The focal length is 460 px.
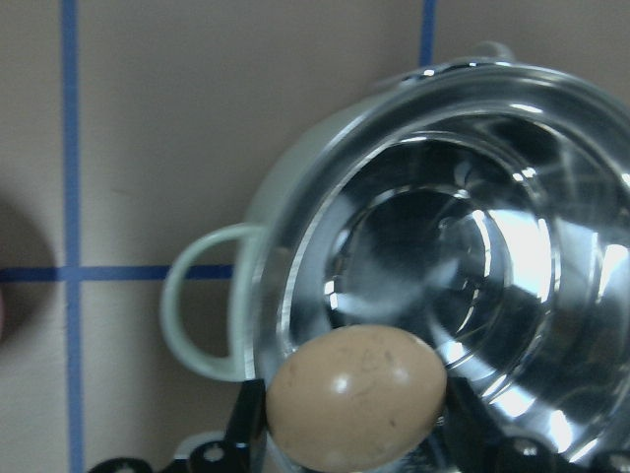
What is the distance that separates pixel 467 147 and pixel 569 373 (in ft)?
0.549

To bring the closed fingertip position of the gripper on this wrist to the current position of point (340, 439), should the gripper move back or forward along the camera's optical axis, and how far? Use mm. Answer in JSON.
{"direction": "back", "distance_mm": 29}

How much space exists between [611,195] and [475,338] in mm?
131

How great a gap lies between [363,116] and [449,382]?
118 millimetres

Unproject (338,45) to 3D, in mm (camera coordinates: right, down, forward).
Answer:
(13, -133, 319)

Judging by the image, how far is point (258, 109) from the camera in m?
0.315

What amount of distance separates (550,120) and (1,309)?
0.353 metres

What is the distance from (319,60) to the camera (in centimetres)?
31.8

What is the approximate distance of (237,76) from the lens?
309mm

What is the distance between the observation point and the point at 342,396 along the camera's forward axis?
13.3cm

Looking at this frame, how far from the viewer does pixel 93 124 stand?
29.7 centimetres

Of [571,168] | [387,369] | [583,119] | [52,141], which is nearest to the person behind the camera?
[387,369]

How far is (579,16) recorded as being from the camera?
13.75 inches

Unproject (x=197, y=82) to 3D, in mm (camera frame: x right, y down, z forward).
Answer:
(-82, -103, 305)

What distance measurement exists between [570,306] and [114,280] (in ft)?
1.028

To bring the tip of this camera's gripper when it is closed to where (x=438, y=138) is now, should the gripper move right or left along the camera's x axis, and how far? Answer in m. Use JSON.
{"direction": "right", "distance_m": 0.061}

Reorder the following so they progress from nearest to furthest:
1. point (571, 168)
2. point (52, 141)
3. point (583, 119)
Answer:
point (583, 119) → point (571, 168) → point (52, 141)

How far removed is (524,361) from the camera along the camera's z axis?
0.325m

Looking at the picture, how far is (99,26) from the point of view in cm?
29.0

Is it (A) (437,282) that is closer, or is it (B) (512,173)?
(B) (512,173)

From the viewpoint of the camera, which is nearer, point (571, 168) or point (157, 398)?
point (571, 168)

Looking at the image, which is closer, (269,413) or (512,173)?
(269,413)

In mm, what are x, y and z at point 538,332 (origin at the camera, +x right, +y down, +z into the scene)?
(157, 69, 324)

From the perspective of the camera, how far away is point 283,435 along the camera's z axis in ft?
0.443

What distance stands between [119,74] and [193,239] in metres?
0.118

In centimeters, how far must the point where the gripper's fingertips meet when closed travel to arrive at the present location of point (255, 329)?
7.0

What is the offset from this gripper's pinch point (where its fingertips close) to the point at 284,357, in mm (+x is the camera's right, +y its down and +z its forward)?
(-28, -1, 54)
